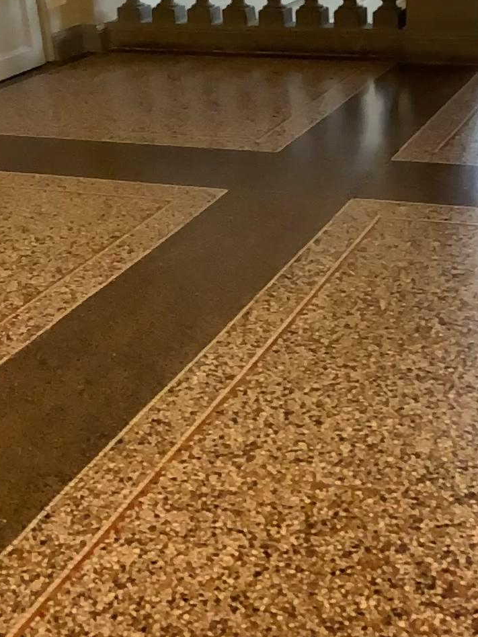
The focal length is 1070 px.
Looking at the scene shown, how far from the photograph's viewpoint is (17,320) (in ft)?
11.6

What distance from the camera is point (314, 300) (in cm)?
347

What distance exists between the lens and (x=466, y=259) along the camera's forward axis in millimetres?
3672

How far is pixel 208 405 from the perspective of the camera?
2934 millimetres

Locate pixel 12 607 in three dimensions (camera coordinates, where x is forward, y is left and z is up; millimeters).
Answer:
(2280, 457, -585)

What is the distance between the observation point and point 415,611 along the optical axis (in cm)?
214

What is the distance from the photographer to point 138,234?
4.13 meters

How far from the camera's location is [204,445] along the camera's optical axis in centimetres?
276

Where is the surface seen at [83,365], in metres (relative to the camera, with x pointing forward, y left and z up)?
(3.20, 0.45, -0.13)

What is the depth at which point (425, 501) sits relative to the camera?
97.0 inches

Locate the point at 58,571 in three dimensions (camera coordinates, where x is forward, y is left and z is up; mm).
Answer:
(2365, 381, -536)

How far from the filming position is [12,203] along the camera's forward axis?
4586mm
